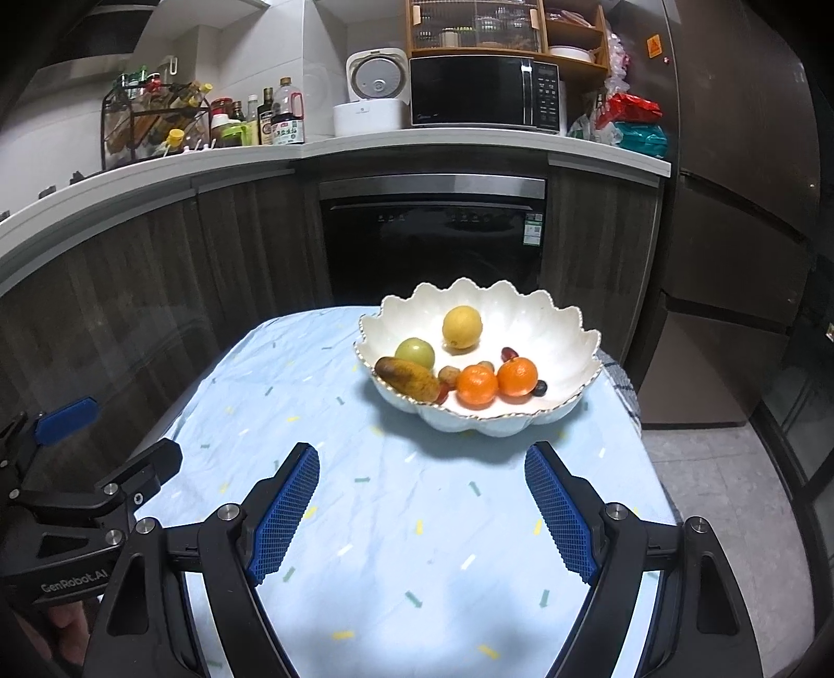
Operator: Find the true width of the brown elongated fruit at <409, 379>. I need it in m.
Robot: I'd estimate 0.032 m.
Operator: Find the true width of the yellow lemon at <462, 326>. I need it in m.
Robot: I'd estimate 0.053 m.
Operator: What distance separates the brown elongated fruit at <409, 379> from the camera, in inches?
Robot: Estimated at 11.6 in.
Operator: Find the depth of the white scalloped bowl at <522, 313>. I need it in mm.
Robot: Roughly 449 mm from the viewpoint.
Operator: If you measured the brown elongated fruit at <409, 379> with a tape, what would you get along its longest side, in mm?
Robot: close to 70 mm
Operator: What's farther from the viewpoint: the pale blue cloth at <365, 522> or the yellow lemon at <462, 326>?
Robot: The more distant is the yellow lemon.
